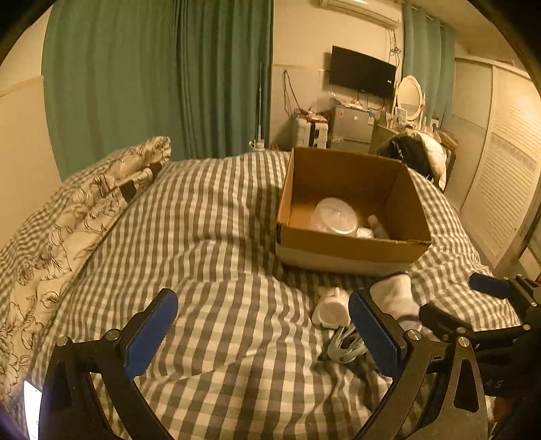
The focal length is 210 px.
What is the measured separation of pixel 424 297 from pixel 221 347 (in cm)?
27.3

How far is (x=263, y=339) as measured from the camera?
0.582ft

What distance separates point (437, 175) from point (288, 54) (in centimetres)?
170.1

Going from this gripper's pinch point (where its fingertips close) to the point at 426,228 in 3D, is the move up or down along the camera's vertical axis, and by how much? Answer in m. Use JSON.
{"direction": "up", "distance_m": 0.039}

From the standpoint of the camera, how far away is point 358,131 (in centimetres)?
157.7

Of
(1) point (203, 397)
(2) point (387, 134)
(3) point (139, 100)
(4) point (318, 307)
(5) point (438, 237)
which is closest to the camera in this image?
(1) point (203, 397)

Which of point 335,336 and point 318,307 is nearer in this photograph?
point 335,336

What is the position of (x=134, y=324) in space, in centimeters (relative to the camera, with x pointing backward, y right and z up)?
(-6.9, -5.4, -3.9)

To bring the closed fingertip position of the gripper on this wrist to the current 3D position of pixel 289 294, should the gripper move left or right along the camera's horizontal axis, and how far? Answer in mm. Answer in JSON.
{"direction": "right", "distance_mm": 34}

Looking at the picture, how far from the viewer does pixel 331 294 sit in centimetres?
24.9

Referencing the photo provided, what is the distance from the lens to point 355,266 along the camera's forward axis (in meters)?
0.270

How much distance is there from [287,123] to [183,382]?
2190 millimetres

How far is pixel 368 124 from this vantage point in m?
1.537

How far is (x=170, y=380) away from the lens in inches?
5.23

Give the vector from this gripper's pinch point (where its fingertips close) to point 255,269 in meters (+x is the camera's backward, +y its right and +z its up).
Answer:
(-0.147, -0.009, -0.017)

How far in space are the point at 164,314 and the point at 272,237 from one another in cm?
26.1

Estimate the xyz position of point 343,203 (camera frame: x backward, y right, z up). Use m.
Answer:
(-0.265, 0.109, 0.037)

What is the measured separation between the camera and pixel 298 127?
1560 millimetres

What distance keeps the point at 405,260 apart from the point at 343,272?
0.313 feet

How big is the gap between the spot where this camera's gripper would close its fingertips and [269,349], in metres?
0.084

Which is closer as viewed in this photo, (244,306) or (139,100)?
(244,306)

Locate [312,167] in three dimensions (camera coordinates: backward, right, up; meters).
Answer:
(-0.372, 0.094, 0.120)

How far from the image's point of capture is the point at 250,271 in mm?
271

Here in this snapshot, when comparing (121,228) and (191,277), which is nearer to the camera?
(191,277)

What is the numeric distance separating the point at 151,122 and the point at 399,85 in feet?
7.977

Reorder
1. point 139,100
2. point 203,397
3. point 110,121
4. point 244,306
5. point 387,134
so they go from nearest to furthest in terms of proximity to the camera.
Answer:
point 203,397 → point 244,306 → point 110,121 → point 139,100 → point 387,134

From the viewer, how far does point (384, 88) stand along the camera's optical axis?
59.49 inches
